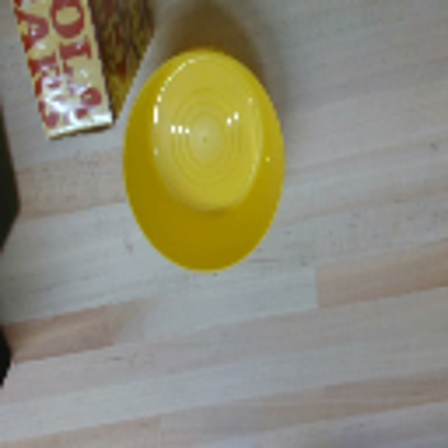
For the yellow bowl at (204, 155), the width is 113 millimetres.
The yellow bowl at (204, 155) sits 335 millimetres from the camera.
